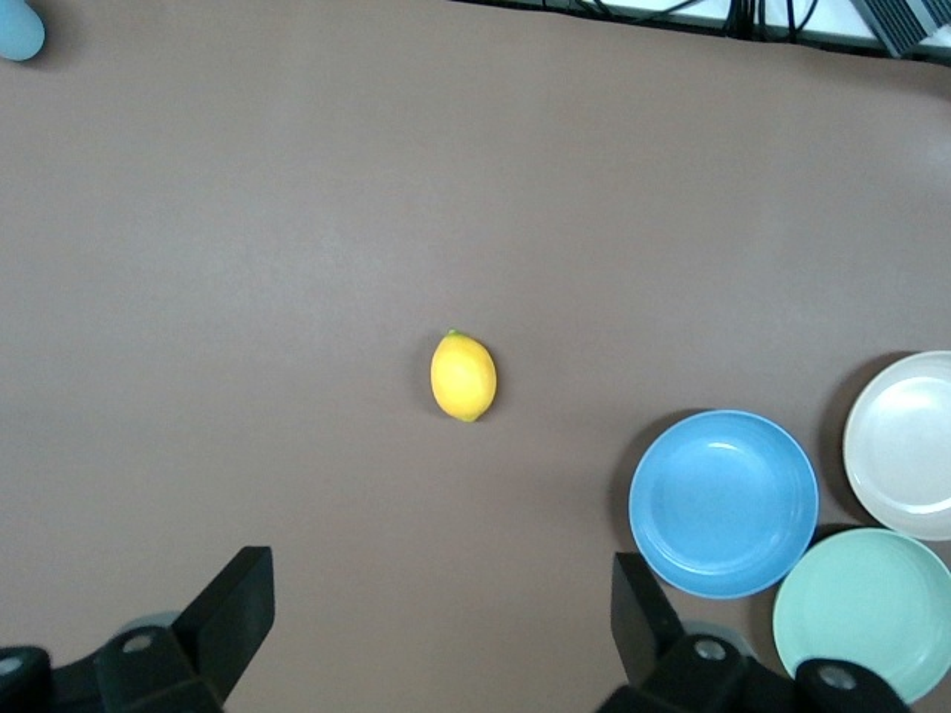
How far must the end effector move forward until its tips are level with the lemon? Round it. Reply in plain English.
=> The fingertips would come level with the lemon after a forward move of 40 centimetres.
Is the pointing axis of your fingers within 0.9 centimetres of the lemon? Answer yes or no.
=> No.
